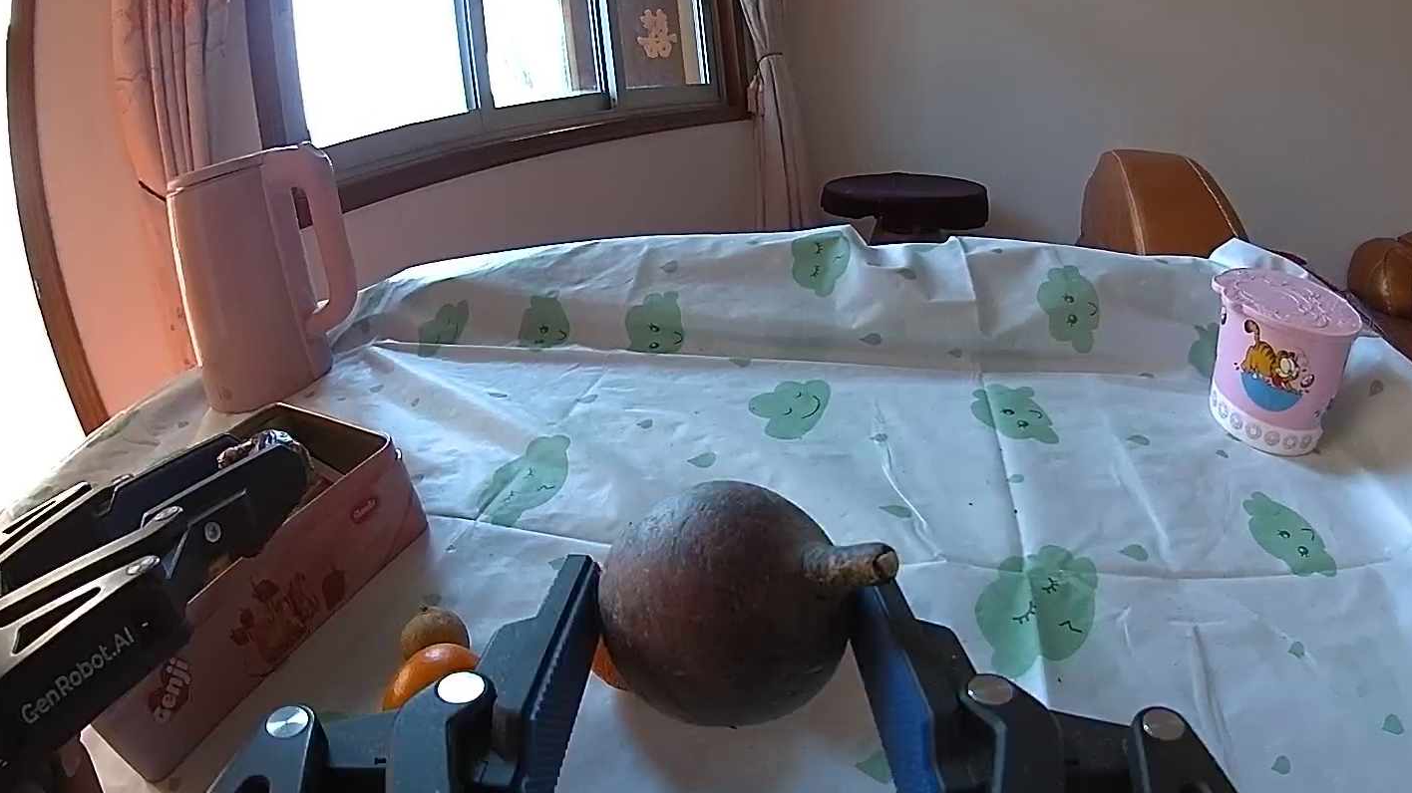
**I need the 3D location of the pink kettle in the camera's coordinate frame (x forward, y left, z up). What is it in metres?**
(0.405, 0.392, 0.076)

